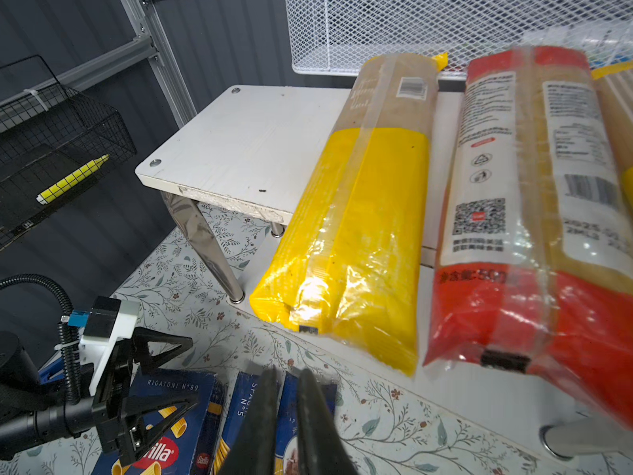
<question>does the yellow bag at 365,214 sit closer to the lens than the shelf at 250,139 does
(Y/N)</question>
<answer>Y</answer>
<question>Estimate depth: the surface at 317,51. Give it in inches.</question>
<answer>Close to 13.5 in.</answer>
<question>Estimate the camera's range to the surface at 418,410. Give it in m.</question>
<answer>It's roughly 0.420 m from the lens.</answer>
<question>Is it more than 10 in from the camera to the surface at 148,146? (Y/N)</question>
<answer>Y</answer>
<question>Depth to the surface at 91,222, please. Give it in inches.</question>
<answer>Looks like 22.0 in.</answer>
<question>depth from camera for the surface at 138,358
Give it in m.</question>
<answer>Around 0.348 m.</answer>
